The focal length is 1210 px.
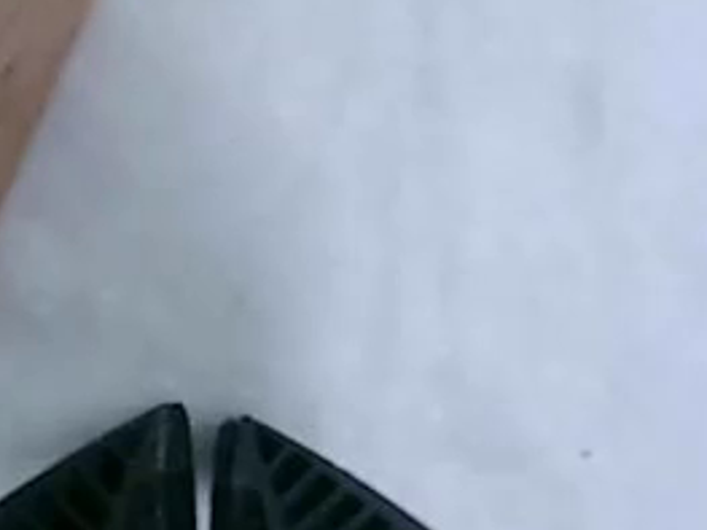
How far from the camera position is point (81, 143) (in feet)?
0.362

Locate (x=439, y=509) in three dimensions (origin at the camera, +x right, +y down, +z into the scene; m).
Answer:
(0.009, 0.026, 0.128)

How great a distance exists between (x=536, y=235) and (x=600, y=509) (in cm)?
3.2

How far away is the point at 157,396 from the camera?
122 millimetres

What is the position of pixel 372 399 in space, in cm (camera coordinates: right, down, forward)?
(0.2, 1.4, 12.3)

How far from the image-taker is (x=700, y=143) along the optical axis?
0.113 m

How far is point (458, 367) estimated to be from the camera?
122 millimetres

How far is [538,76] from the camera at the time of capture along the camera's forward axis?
0.361 feet

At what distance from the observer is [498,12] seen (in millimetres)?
108

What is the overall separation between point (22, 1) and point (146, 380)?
4.0 cm

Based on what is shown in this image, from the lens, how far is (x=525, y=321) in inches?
4.72

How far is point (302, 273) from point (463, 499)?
3.1cm

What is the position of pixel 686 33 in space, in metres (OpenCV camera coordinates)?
(0.029, -0.020, 0.109)

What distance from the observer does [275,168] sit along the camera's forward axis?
112mm

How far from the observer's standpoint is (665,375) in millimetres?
123
